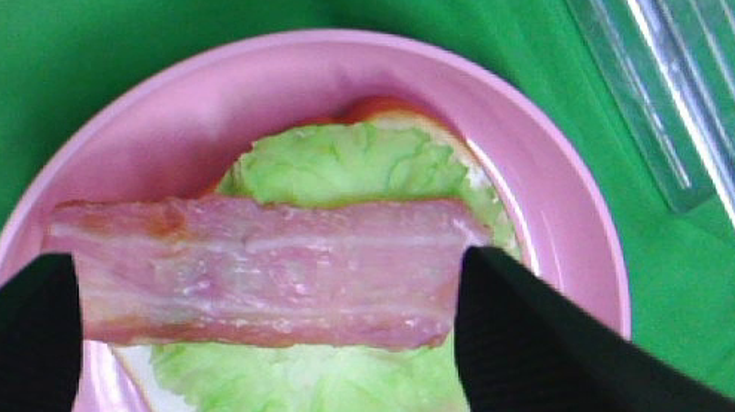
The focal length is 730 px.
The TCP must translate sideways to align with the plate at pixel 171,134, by 2.8 cm to the left.
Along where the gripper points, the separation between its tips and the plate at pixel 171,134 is 11.3 cm.
